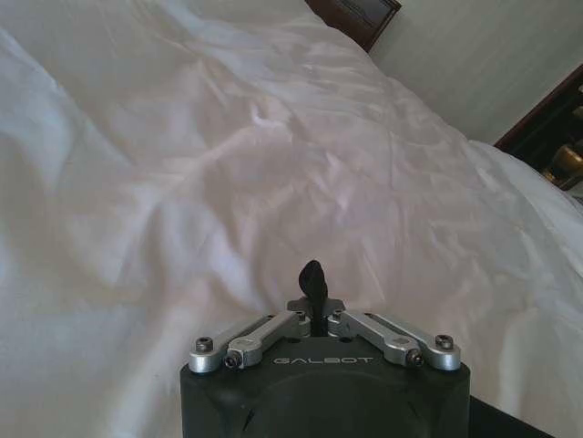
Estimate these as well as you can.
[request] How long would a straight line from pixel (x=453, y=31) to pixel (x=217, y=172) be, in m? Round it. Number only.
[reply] 3.41
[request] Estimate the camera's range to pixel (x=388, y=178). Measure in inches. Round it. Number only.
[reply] 20
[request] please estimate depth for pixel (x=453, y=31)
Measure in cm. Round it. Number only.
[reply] 297
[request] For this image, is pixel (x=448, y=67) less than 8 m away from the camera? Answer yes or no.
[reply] Yes.
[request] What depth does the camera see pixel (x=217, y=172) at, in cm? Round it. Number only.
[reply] 28
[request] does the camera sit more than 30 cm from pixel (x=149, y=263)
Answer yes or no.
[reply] No.
